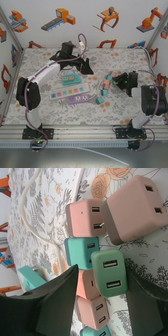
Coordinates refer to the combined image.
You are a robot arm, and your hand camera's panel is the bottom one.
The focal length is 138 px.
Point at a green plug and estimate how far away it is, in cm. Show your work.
Location: (110, 276)
Opposite edges: (105, 249), (113, 296)
Size in the image = sqrt((113 - 105)^2 + (296 - 249)^2) = 48 px
Physical size: about 4.3 cm
Distance from the camera = focal length * physical size / size in the image = 138 * 4.3 / 48 = 12.4 cm
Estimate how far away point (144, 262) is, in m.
0.132
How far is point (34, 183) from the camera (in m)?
0.302
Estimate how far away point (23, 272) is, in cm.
38.8
